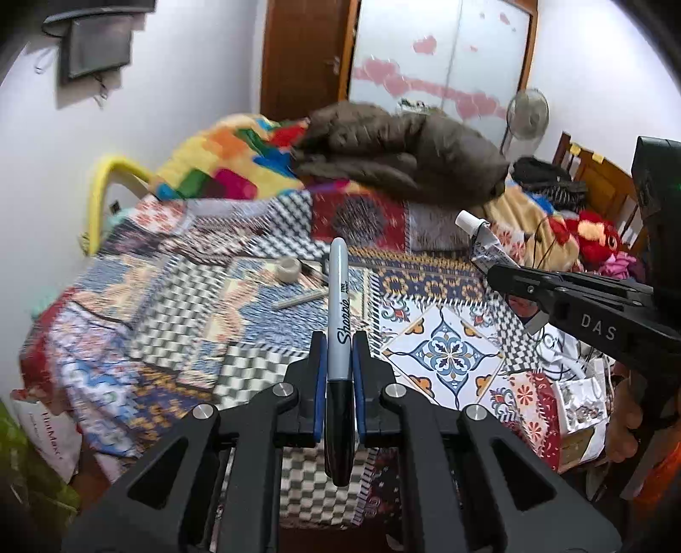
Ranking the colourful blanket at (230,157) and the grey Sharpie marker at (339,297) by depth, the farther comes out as the colourful blanket.
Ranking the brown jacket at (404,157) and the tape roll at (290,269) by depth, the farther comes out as the brown jacket.
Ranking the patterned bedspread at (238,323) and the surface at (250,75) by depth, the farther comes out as the surface at (250,75).
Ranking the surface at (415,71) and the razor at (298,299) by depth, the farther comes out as the surface at (415,71).
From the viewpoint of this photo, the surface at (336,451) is 87 millimeters away.
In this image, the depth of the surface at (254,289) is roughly 392 millimeters.
